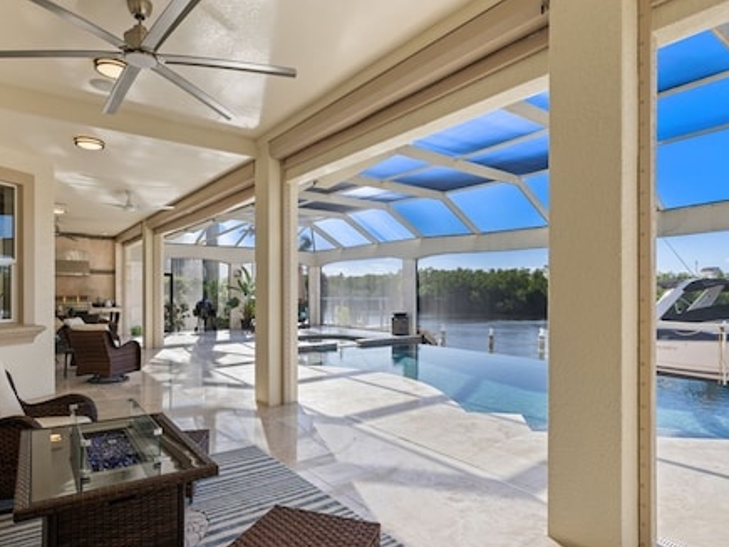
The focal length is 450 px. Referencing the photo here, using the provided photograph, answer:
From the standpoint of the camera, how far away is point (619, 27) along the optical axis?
2459 mm

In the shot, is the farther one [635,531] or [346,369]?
[346,369]

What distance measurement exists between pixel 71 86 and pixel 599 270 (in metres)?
4.83

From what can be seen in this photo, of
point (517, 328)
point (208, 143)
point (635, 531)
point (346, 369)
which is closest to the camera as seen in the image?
point (635, 531)

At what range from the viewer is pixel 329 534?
1.97m

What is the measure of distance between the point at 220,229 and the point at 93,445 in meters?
14.2

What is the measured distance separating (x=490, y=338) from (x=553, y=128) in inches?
424

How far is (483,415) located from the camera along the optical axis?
5.29 metres

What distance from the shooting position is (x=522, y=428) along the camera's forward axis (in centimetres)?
471

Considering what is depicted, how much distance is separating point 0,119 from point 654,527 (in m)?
6.51

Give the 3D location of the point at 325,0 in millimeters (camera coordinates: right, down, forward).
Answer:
(-259, -1821, 3173)

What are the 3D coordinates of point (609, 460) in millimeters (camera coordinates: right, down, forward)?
(1323, 1017, 2369)

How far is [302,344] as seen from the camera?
1284 cm

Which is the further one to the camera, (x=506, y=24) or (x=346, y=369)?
(x=346, y=369)

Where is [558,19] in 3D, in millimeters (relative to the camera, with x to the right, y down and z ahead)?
(1131, -1464, 2723)

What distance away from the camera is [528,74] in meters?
3.06

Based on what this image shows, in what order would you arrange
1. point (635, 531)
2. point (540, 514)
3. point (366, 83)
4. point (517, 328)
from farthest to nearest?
1. point (517, 328)
2. point (366, 83)
3. point (540, 514)
4. point (635, 531)

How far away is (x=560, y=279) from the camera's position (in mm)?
2651

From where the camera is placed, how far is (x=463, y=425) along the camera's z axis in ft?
15.8

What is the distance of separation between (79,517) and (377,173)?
819cm

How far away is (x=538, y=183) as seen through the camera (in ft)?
31.2

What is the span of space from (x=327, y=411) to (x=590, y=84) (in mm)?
4253
